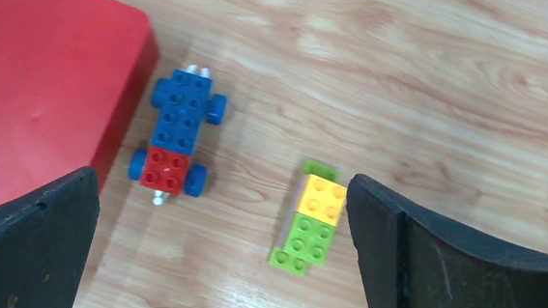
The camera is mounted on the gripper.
The side-to-side move that centers the gripper on the blue block @ x=184, y=91 is 3.7 centimetres left.
The axial distance from the jaws to the blue block @ x=184, y=91 is 14.9 centimetres.
